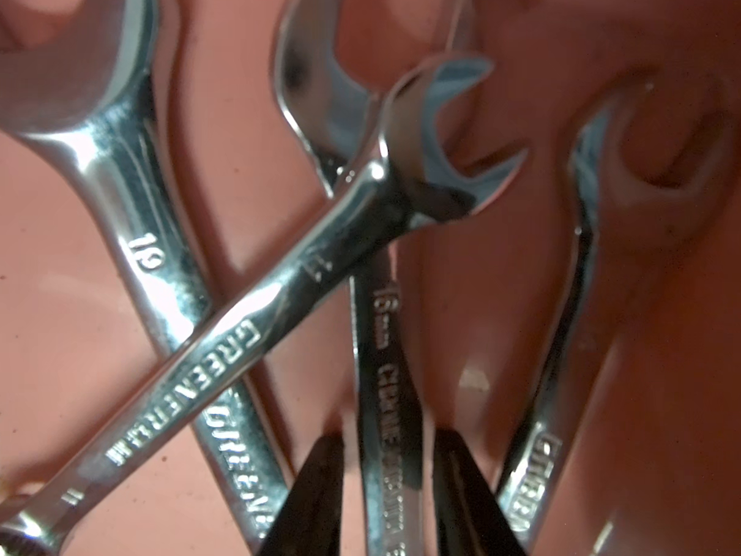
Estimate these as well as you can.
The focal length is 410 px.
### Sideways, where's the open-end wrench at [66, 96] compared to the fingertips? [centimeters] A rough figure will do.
5 cm left

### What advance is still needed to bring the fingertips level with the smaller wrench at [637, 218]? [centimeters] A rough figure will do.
1 cm

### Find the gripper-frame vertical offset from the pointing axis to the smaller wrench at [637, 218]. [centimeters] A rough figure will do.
5 cm up

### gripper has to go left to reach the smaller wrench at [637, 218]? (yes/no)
no

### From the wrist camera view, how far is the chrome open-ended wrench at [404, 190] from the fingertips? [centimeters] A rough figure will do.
6 cm

